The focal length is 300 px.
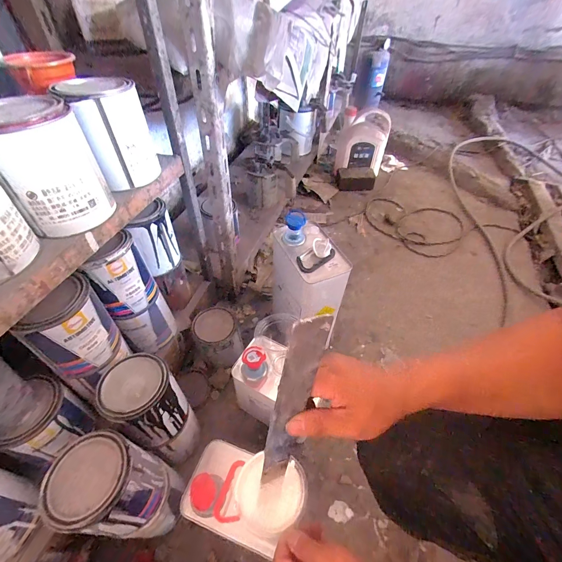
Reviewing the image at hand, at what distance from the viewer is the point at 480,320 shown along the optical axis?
2.914ft

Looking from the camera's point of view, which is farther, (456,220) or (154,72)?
(456,220)

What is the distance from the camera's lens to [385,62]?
204.1cm

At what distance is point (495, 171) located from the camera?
1548 millimetres

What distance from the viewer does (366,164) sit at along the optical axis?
4.729 ft

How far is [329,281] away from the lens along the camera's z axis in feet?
1.822

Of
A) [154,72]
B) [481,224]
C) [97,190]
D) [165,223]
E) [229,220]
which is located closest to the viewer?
[97,190]

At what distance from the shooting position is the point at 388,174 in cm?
155.4

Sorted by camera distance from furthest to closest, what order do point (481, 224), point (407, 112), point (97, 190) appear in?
point (407, 112) → point (481, 224) → point (97, 190)

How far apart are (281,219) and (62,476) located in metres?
0.981

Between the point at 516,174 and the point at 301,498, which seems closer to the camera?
the point at 301,498

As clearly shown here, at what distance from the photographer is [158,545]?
51.6 centimetres

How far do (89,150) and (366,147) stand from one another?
128.2 centimetres

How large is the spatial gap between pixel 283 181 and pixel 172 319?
2.323 feet

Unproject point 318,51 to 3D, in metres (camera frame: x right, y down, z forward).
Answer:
(0.113, -0.689, 0.889)

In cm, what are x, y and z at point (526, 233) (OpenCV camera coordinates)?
(100.3, -19.5, 121.1)

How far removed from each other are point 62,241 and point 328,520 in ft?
2.089

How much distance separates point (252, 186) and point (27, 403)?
2.680ft

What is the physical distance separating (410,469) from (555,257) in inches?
46.79

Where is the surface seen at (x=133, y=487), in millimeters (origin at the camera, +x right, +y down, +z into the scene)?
(-191, 268, 384)

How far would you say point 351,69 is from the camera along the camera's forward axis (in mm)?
2048

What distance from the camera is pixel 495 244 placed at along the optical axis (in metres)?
1.186

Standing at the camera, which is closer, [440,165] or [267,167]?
[267,167]
